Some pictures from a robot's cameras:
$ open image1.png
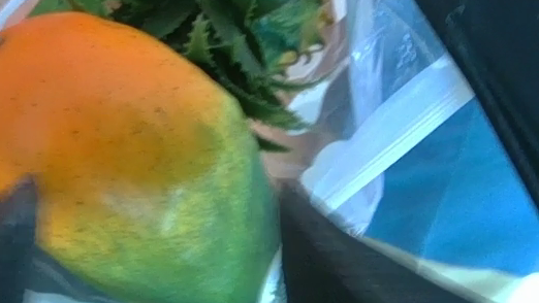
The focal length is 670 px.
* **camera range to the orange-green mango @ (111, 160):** 14 cm.
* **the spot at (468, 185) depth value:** 43 cm.
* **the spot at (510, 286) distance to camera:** 46 cm.
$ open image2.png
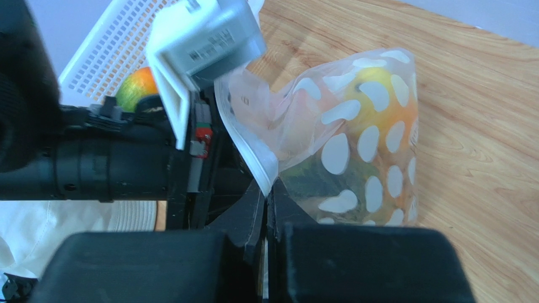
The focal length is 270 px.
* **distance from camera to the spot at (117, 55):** 49 cm.
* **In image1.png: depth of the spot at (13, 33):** 15 cm.
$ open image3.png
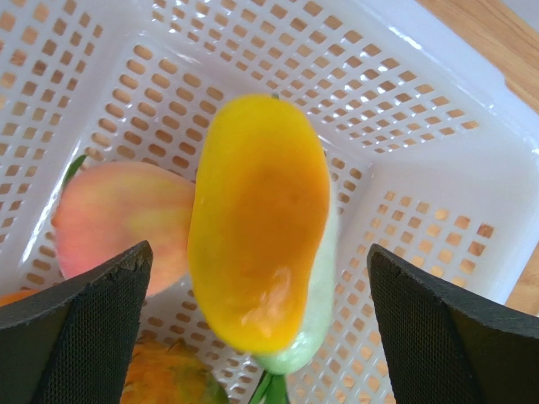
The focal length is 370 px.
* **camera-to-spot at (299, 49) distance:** 18 cm.
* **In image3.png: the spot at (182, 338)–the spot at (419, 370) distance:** 18 cm.
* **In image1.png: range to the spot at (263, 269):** 15 cm.
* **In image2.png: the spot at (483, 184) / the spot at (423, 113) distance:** 11 cm.
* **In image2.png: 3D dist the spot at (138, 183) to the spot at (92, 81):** 43 cm.
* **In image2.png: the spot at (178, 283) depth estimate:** 3 cm.
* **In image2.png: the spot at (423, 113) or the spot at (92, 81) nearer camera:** The spot at (423, 113).
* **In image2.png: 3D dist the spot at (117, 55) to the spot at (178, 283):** 56 cm.
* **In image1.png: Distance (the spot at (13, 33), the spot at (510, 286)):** 39 cm.
